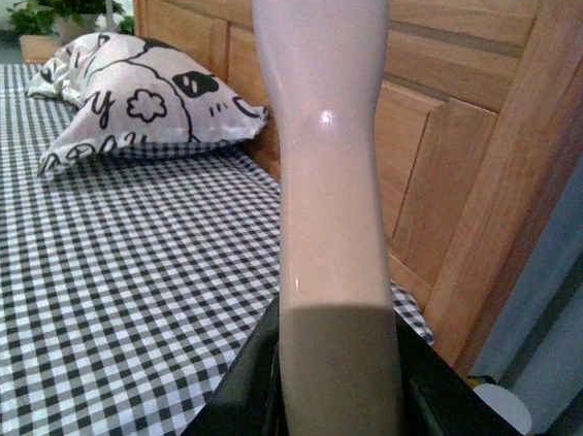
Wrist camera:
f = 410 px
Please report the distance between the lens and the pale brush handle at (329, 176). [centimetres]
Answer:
8.7 cm
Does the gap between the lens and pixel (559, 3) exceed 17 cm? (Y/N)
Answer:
Y
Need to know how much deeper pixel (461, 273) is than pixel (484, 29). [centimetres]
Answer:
6.2 cm
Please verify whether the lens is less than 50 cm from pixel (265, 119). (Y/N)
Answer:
N
